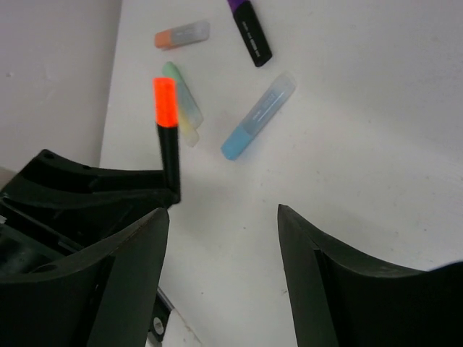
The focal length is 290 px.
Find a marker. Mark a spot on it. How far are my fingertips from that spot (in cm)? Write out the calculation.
Where the fingertips would meet: pixel (222, 212), depth ≈ 14.9 cm
Marker: pixel (282, 88), depth ≈ 29.7 cm
Forward = object depth - fingertip depth = 29.7 - 14.9 = 14.8 cm
Right of the fingertips ≈ 5.7 cm
Down from the fingertips ≈ -11.0 cm
Distance = sqrt(forward^2 + right^2 + down^2) = sqrt(14.8^2 + 5.7^2 + (-11.0)^2) = 19.3 cm
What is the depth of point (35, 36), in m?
0.533
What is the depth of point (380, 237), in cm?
24.7
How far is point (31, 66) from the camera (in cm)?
54.8
